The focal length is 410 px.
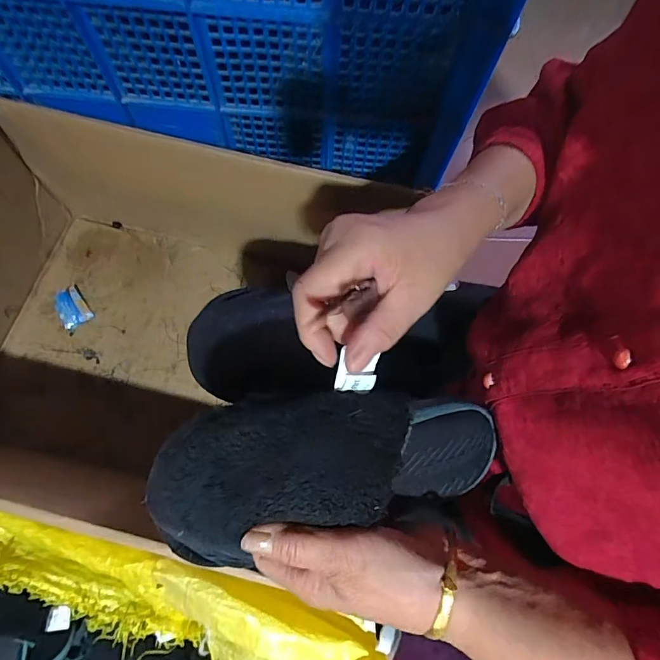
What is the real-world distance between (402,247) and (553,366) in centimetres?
11.4

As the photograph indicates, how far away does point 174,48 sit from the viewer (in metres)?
0.503

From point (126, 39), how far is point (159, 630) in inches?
28.68

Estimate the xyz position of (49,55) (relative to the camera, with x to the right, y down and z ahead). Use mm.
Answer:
(-364, -356, 532)

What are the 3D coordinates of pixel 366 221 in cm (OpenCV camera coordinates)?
(1.9, -5.6, 20.9)

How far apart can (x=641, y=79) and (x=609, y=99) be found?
0.054ft

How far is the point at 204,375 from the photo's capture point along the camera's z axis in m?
0.364

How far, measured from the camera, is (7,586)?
467 mm

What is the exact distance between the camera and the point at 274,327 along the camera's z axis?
1.177 feet

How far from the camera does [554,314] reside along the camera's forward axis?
0.262 m

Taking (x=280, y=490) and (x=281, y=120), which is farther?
(x=281, y=120)

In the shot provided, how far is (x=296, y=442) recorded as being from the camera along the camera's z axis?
0.213 m

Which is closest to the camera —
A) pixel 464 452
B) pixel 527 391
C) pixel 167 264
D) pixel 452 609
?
pixel 452 609

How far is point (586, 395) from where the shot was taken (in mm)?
221

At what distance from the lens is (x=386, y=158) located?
0.647 m

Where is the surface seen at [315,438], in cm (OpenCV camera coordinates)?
(-0.8, 5.7, 21.6)

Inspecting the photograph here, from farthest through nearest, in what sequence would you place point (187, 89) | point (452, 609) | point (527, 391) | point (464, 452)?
point (187, 89)
point (464, 452)
point (527, 391)
point (452, 609)

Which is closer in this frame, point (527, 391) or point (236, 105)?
point (527, 391)

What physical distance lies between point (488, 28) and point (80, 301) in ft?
2.534

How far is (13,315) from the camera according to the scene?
753 millimetres

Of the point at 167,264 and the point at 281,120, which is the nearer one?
the point at 281,120

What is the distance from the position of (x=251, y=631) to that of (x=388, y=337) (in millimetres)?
401

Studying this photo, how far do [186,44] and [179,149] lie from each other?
0.425 ft
